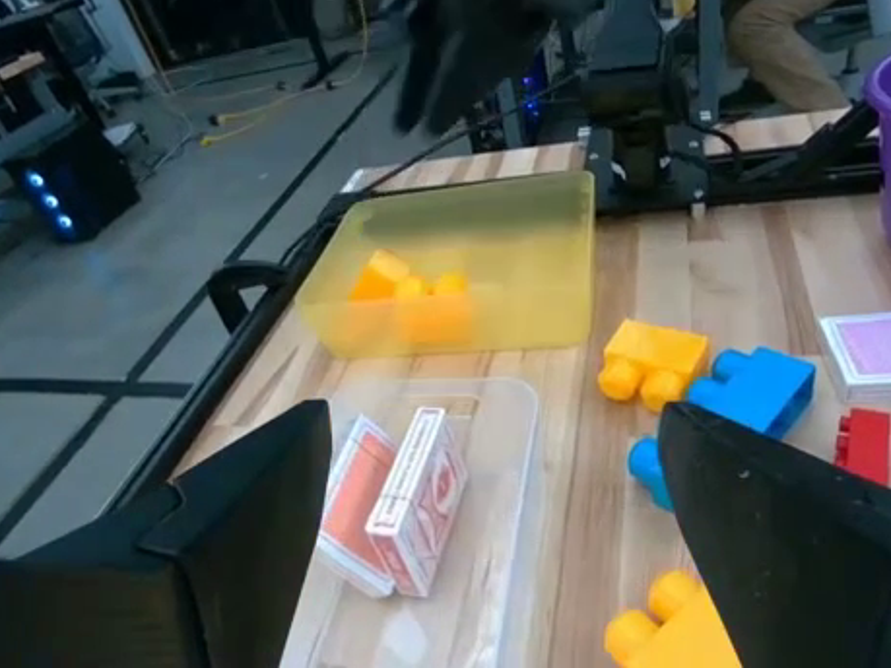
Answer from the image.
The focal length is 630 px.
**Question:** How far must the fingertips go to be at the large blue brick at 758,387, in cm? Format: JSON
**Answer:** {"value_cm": 34.2}

